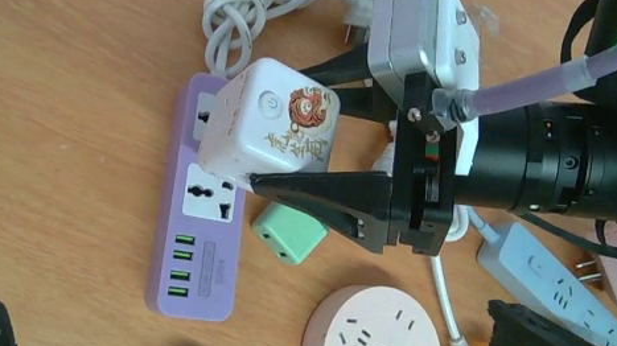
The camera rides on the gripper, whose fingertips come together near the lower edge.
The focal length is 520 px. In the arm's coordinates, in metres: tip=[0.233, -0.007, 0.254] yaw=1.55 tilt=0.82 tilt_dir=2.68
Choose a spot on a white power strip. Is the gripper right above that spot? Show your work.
White power strip: at (517, 260)
Going straight down, the gripper lands at: (77, 300)
Error right in the picture ≈ 0.342 m
Error up in the picture ≈ 0.034 m
Picture right, in the arm's axes = (cos(yaw), sin(yaw)) = (cos(1.55), sin(1.55)) = (0.021, 1.000)
Picture up, in the arm's axes = (-sin(yaw), cos(yaw)) = (-1.000, 0.021)
Move = error right × picture right + error up × picture up = 0.342 × (0.021, 1.000) + 0.034 × (-1.000, 0.021) = (-0.027, 0.343) m
Goal = tip + move = (0.233, -0.007) + (-0.027, 0.343) = (0.206, 0.336) m
Length of the move = √((-0.027)² + 0.343²) = 0.344 m
Lined up (within 0.02 m)? 0.344 ≥ 0.02, so no
